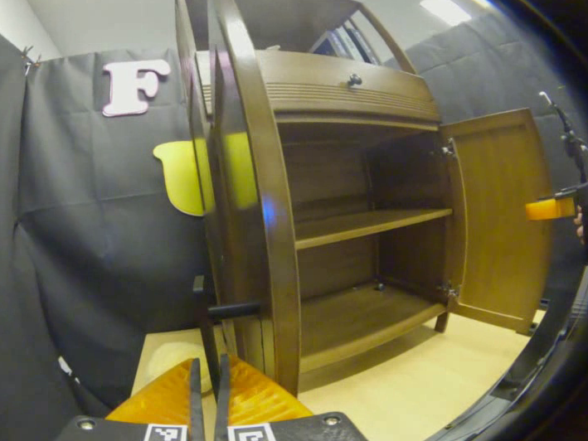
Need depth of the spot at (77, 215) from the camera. 61.4 centimeters
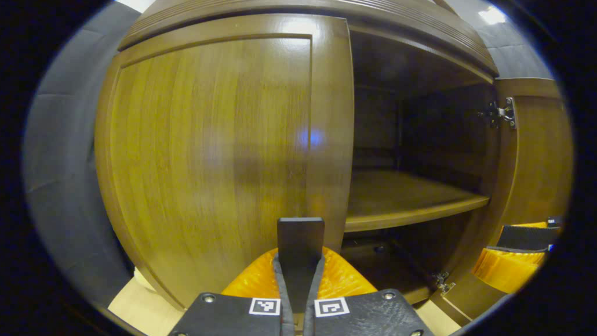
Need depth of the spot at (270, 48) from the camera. 11.2 centimeters
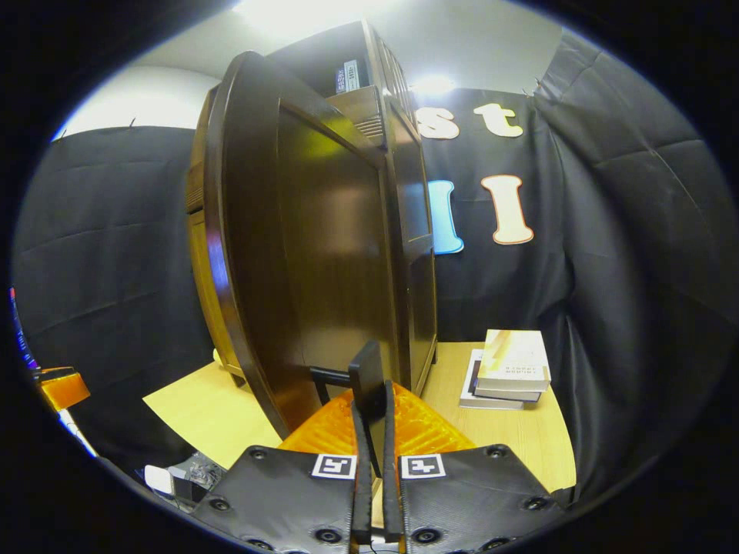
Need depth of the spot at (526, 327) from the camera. 85.0 centimeters
